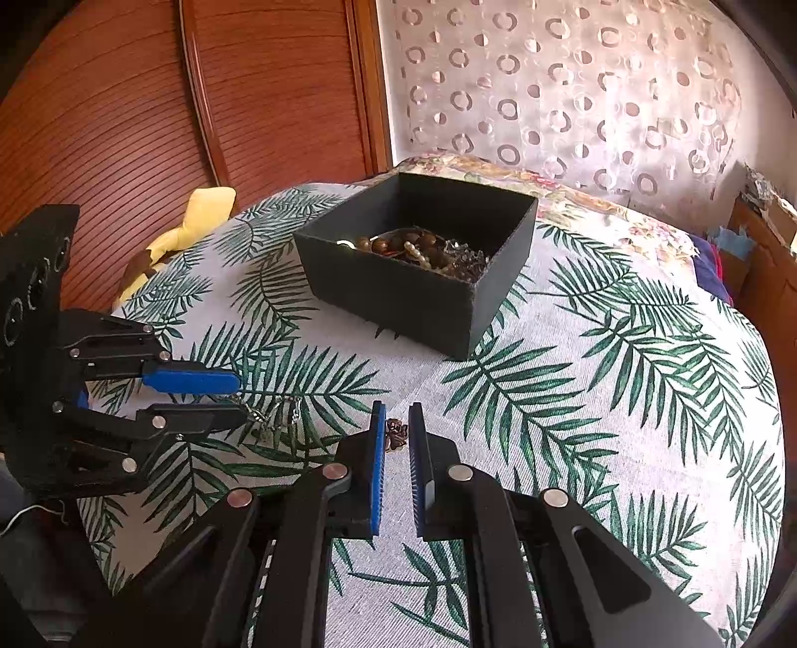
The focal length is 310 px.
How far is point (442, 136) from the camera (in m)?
1.810
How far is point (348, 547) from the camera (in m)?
0.110
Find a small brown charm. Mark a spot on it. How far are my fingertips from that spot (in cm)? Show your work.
Where the fingertips would meet: pixel (399, 421), depth ≈ 12.9 cm
Small brown charm: pixel (397, 433), depth ≈ 14.6 cm
Forward = object depth - fingertip depth = 14.6 - 12.9 = 1.7 cm
Right of the fingertips ≈ -0.1 cm
Down from the fingertips ≈ 1.1 cm
Straight-line distance = √(forward² + right² + down²) = √(1.7² + (-0.1)² + 1.1²) = 2.0 cm
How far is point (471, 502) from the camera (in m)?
0.068
